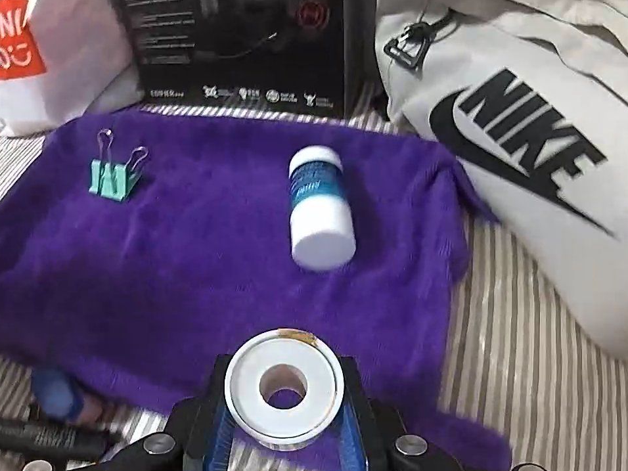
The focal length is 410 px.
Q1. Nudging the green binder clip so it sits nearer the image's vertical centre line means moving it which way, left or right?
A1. right

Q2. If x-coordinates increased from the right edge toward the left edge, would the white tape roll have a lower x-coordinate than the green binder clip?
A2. yes

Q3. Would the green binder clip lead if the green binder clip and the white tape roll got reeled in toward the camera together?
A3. no

